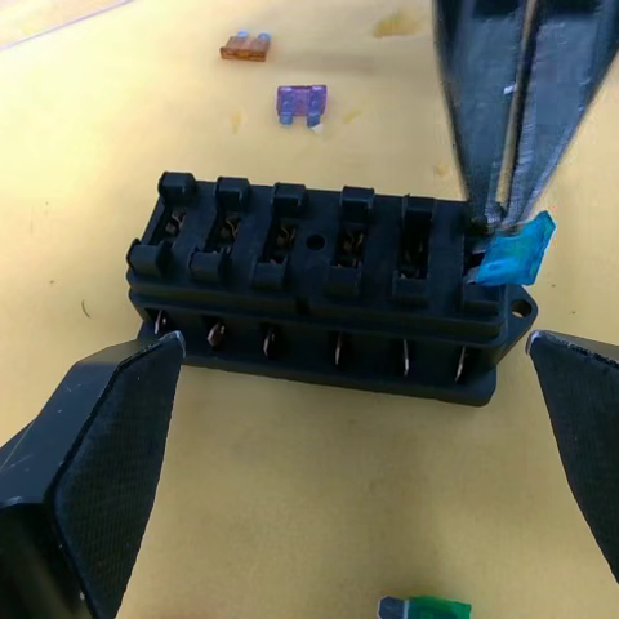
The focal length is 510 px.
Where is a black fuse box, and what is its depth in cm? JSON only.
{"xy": [323, 276], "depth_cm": 12.1}
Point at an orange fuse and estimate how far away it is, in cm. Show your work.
Location: (246, 48)
Edges: (225, 44), (269, 48)
Span in the image = sqrt((269 - 225)**2 + (48 - 44)**2) = 44 px
Real span ~ 2.0 cm
Distance = focal length * real span / span in the image = 510 * 2.0 / 44 = 23.2 cm
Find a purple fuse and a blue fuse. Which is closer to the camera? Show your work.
Purple fuse: pixel (299, 105), depth ~ 19.2 cm
Blue fuse: pixel (515, 252), depth ~ 10.1 cm
Depths: 10.1 < 19.2
Closer to the camera: blue fuse
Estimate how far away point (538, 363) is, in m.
0.101
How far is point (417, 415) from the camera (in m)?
0.134
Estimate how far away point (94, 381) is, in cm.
7.2
